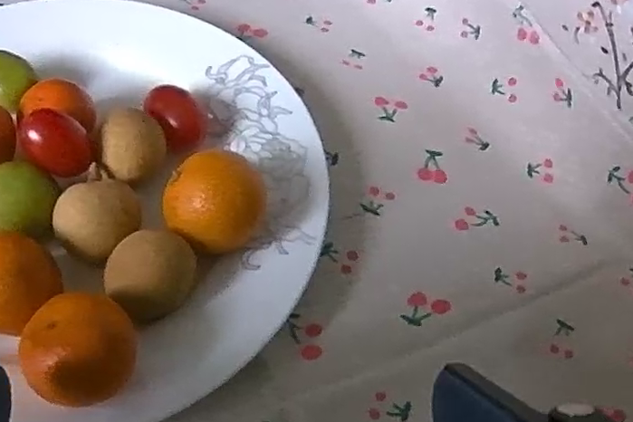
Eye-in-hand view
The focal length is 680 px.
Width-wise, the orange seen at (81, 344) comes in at 31 millimeters.
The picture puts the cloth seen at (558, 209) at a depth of 243 millimeters.
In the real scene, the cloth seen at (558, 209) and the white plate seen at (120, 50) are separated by 192 millimeters, point to point.
